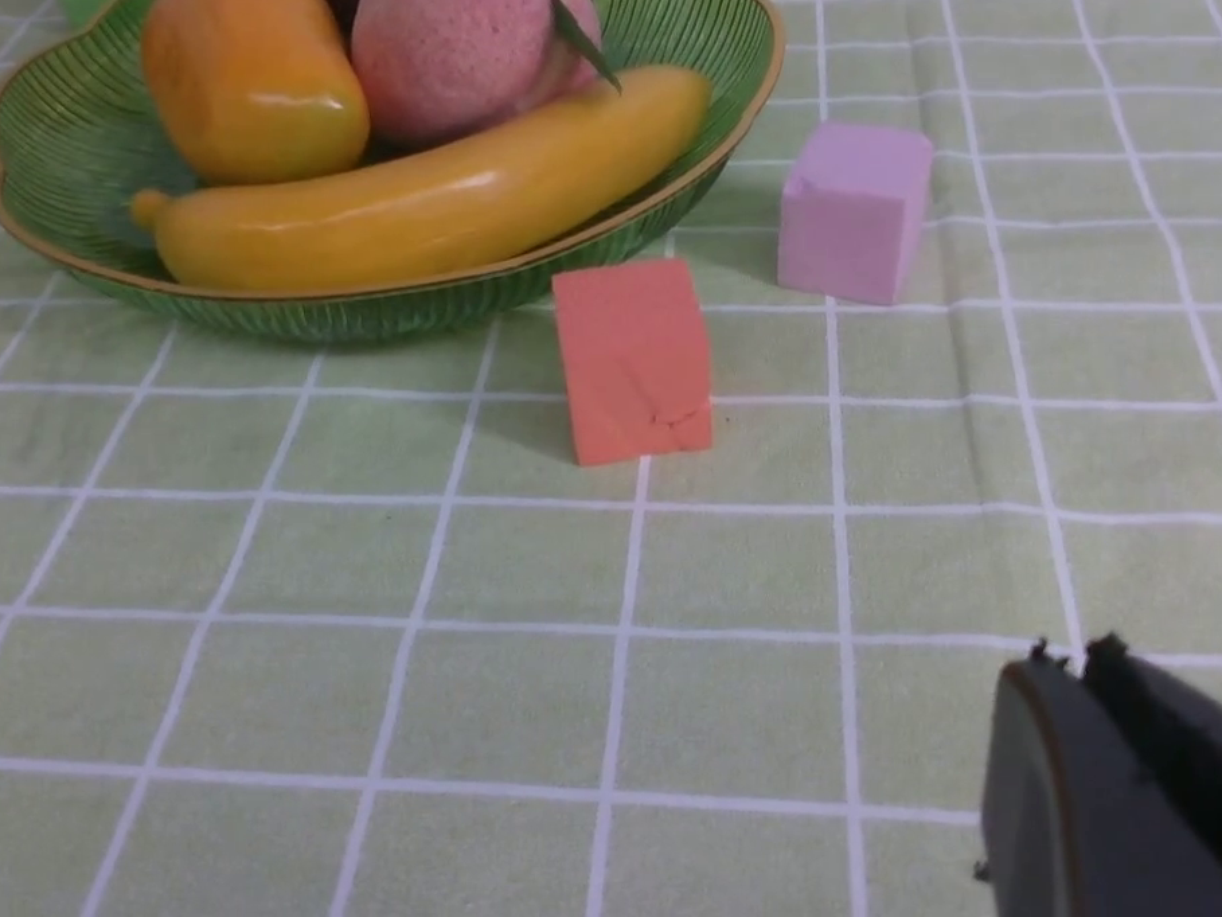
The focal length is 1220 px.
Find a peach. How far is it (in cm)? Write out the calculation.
Location: (464, 58)
Edge pixels: (350, 48), (573, 48)
Size in pixels = 573 − 350 = 223 px
Actual size ≈ 6.8 cm
Depth = focal length × actual size / size in pixels = 1220 × 6.8 / 223 = 37.2 cm
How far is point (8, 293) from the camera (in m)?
0.386
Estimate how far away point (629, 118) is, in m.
0.372
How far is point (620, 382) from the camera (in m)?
0.290
